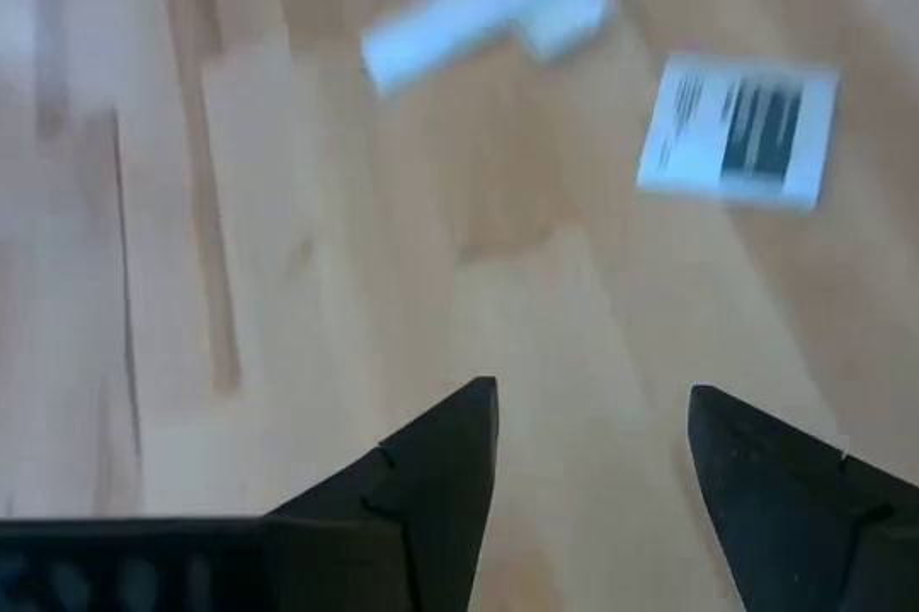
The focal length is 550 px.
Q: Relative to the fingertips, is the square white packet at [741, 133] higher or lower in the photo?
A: higher
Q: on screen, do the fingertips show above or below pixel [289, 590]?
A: above
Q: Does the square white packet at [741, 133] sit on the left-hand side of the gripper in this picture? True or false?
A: false
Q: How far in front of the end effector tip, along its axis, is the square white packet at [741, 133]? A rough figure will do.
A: 10 cm
